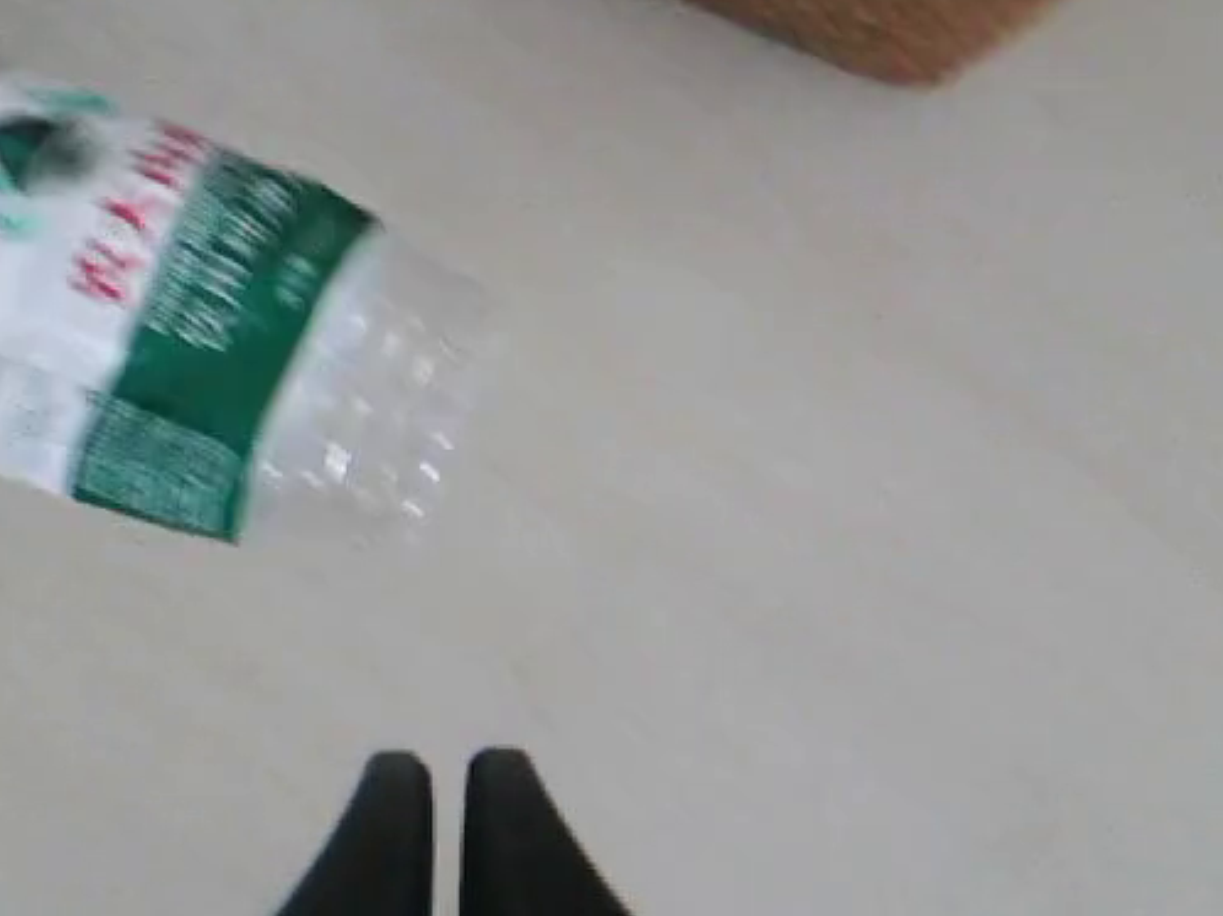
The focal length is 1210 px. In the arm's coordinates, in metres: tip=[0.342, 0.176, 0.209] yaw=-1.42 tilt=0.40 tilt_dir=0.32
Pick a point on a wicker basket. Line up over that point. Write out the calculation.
Wicker basket: pixel (892, 28)
Where the gripper would land: (493, 658)
Offset right in the image ≈ 0.097 m
Offset up in the image ≈ 0.162 m
Image right, in the arm's axes = (cos(yaw), sin(yaw)) = (cos(-1.42), sin(-1.42)) = (0.150, -0.989)
Image up, in the arm's axes = (-sin(yaw), cos(yaw)) = (0.989, 0.150)
Move = offset right · image right + offset up · image up = 0.097 · (0.150, -0.989) + 0.162 · (0.989, 0.150) = (0.175, -0.072) m
New position = tip + move = (0.342, 0.176) + (0.175, -0.072) = (0.517, 0.104) m
Length of the move = √(0.175² + (-0.072)²) = 0.189 m
Lined up before the move (within 0.02 m)? 0.189 ≥ 0.02, so no
